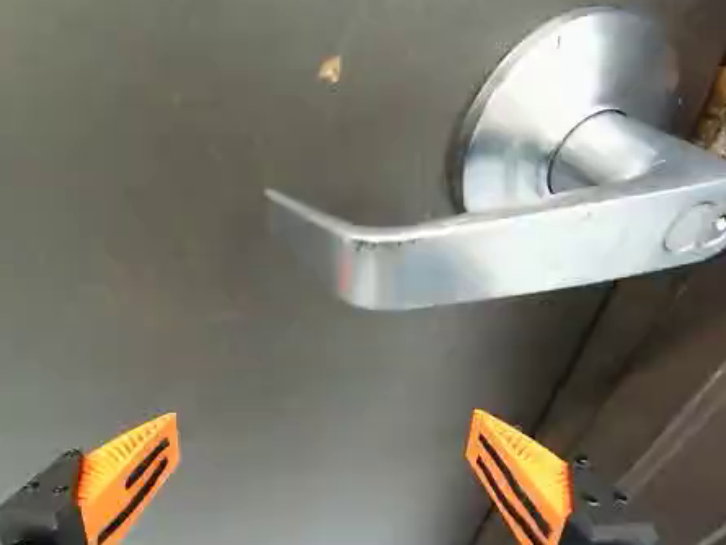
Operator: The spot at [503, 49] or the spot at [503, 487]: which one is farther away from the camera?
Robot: the spot at [503, 49]
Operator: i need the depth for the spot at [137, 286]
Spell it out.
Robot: twenty-two centimetres
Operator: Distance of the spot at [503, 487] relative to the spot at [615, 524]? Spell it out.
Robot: four centimetres
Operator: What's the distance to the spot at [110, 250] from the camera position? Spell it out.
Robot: twenty-one centimetres
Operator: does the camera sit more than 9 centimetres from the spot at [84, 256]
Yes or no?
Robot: yes
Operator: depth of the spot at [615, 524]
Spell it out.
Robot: eleven centimetres
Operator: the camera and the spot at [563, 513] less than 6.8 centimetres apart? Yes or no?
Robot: no
